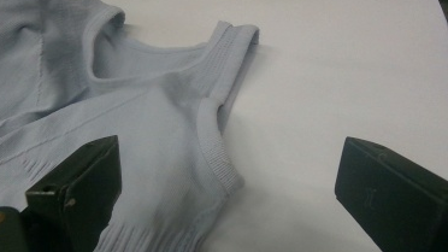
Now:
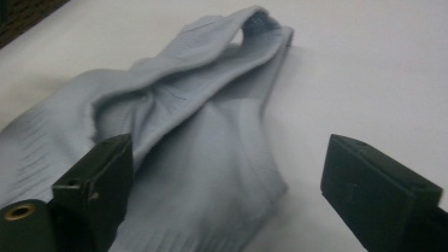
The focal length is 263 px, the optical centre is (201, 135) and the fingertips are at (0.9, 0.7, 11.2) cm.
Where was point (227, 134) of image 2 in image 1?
[184, 131]
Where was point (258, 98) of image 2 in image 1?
[219, 97]
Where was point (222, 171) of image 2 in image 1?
[177, 165]
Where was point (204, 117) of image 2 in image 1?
[162, 113]
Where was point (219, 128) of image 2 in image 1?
[177, 125]
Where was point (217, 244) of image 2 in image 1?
[173, 235]
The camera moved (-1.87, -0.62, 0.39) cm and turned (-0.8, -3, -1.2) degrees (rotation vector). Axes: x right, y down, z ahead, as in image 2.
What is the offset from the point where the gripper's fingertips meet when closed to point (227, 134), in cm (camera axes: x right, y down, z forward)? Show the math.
Same point in image 1: (184, 131)
Lens distortion: small
With the camera's turn undone = (184, 131) rotated by (0.8, 3, 1.2) degrees = (198, 127)
Shift in x = 198 − 227 = -29 px
Pixels from centre = 198 − 201 = -3 px
Depth = (focal length × move right − pixels from centre × move ahead) ÷ shift = (263 × (-1.87) − (-3) × 0.39) ÷ (-29) = (-491.81 − (-1.17)) ÷ (-29) = -490.64 ÷ (-29) = 16.9 cm
Right of the camera = (x − centre x) × depth ÷ focal length = (227 − 201) × 16.9 ÷ 263 = 1.7 cm
Down from the camera = (y − centre y) × depth ÷ focal length = (134 − 135) × 16.9 ÷ 263 = -0.1 cm
From the fingertips = (right, down, depth) − fingertips = (1.7, -0.1, 16.9) − (0.9, 0.7, 11.2) = (0.8, -0.8, 5.7) cm
Between the fingers? no
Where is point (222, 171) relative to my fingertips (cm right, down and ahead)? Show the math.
Same point in image 1: (177, 165)
Lens distortion: small
With the camera's turn undone = (177, 165) rotated by (0.8, 3, 1.2) degrees = (190, 161)
Shift in x = 190 − 222 = -32 px
Pixels from centre = 190 − 201 = -11 px
Depth = (focal length × move right − pixels from centre × move ahead) ÷ shift = (263 × (-1.87) − (-11) × 0.39) ÷ (-32) = (-491.81 − (-4.29)) ÷ (-32) = -487.52 ÷ (-32) = 15.2 cm
Right of the camera = (x − centre x) × depth ÷ focal length = (222 − 201) × 15.2 ÷ 263 = 1.2 cm
Down from the camera = (y − centre y) × depth ÷ focal length = (171 − 135) × 15.2 ÷ 263 = 2.1 cm
From the fingertips = (right, down, depth) − fingertips = (1.2, 2.1, 15.2) − (0.9, 0.7, 11.2) = (0.3, 1.4, 4.0) cm
Between the fingers? no
